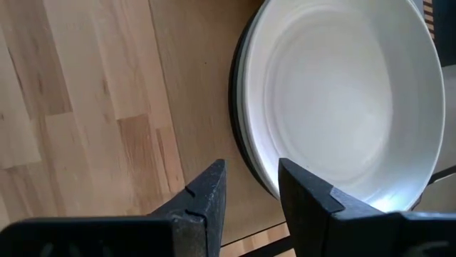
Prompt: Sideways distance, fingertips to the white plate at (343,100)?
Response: 8.3 cm to the right, roughly.

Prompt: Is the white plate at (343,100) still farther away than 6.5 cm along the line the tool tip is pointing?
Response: yes

